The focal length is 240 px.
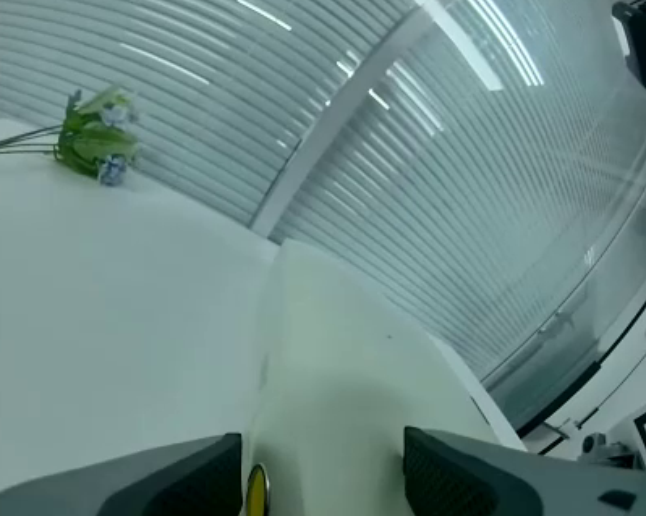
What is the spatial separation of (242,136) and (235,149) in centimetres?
3.3

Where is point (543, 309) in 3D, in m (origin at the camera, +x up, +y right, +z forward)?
(-0.187, 1.031, 0.906)

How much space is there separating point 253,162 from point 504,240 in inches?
33.11

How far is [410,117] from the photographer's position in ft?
2.01

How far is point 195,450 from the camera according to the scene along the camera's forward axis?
0.07 m

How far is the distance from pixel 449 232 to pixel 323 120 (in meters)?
0.51

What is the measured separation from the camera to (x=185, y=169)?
531 millimetres

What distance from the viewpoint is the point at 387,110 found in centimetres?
59.4

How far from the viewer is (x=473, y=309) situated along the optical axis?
869 mm

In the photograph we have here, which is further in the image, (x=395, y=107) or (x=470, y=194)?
(x=470, y=194)

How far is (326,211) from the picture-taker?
0.68 m

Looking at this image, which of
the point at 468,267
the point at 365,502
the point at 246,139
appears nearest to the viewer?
the point at 365,502

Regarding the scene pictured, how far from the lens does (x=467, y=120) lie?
2.031 feet

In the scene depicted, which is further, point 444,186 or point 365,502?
point 444,186

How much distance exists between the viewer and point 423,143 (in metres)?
0.64

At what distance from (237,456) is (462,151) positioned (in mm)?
829

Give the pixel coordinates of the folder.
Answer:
[331, 432]

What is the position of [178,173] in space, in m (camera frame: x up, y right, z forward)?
(0.210, -0.331, 0.529)
